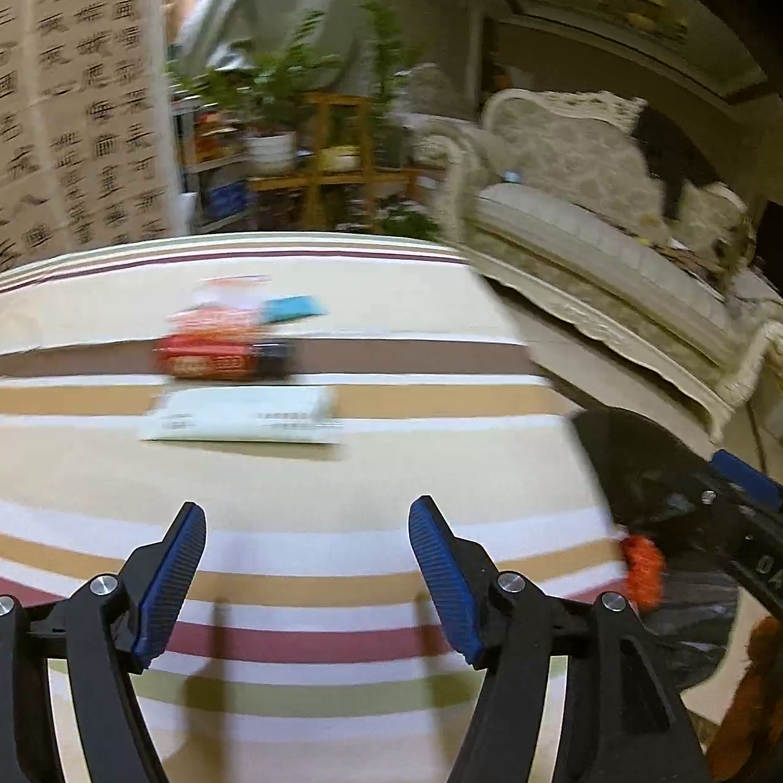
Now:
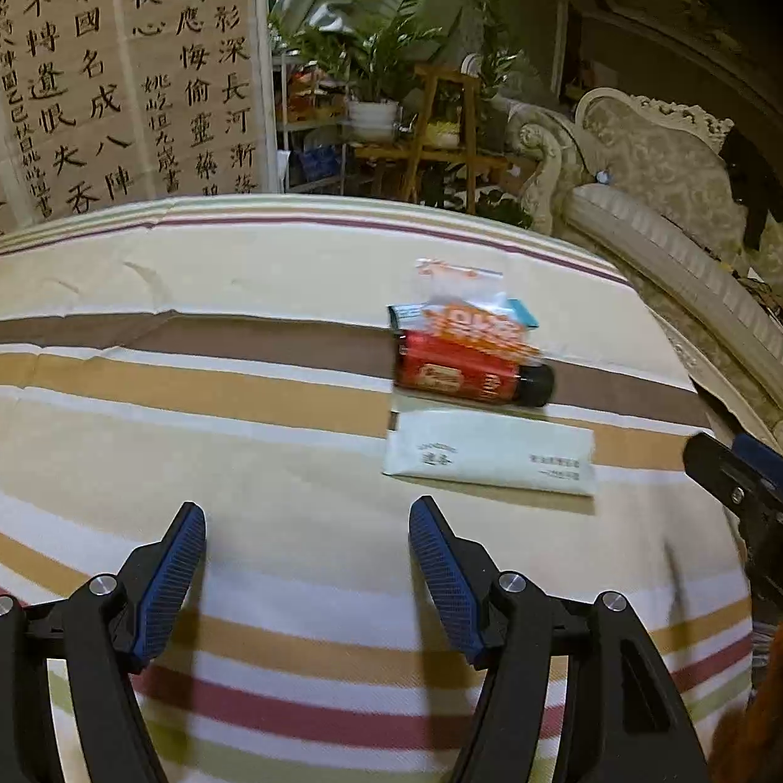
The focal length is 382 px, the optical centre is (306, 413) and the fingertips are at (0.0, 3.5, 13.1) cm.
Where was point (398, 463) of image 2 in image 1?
[148, 431]
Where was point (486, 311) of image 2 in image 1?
[235, 308]
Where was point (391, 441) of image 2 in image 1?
[147, 417]
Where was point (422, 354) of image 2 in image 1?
[173, 351]
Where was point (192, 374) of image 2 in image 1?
[41, 389]
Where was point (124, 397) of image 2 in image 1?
out of view
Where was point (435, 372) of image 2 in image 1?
[184, 362]
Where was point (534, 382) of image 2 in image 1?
[268, 356]
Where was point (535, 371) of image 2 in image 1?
[273, 348]
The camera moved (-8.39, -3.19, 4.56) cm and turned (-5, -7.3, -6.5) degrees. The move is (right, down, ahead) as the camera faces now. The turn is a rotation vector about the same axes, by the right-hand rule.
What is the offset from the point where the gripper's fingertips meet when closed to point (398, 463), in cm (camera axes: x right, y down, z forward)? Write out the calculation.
Same point in image 1: (148, 431)
Lens distortion: small
Without the rotation = (148, 431) rotated by (5, 7.3, 6.5) degrees = (203, 383)
Shift in x = 203 - 398 = -195 px
Pixels from centre = 203 - 306 = -103 px
Depth = (focal length * move right - pixels from centre * move ahead) / shift = (382 * (-8.39) - (-103) * 4.56) / (-195) = (-3204.98 - (-469.68)) / (-195) = -2735.3 / (-195) = 14.0 cm
Right of the camera = (x - centre x) * depth / focal length = (398 - 306) * 14.0 / 382 = 3.4 cm
Down from the camera = (y - centre y) * depth / focal length = (463 - 413) * 14.0 / 382 = 1.8 cm
Offset = (right, down, depth) - fingertips = (3.4, 1.8, 14.0) - (0.0, 3.5, 13.1) = (3.4, -1.7, 0.9) cm
Would closing now pinch that exact spot? maybe
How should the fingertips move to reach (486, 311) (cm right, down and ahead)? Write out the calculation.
Same point in image 1: (235, 308)
Lens distortion: too large to triangulate
Depth by eye ~ 14.4 cm
Right of the camera ~ 7.6 cm
Down from the camera ~ -4.3 cm
Offset = (right, down, depth) - fingertips = (7.6, -4.3, 14.4) - (0.0, 3.5, 13.1) = (7.6, -7.8, 1.3) cm
Would closing now pinch that exact spot? no
